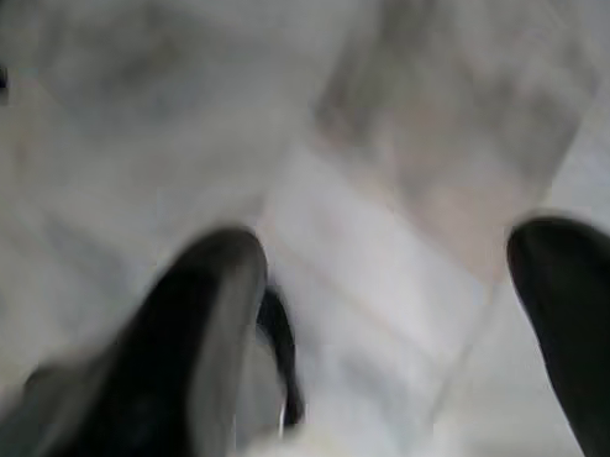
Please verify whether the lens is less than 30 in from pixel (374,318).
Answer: yes
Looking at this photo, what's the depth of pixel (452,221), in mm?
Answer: 615 mm
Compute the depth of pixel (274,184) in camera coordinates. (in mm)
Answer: 637 mm
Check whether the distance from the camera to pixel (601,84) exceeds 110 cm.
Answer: no
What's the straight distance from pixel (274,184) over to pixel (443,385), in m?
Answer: 0.327 m
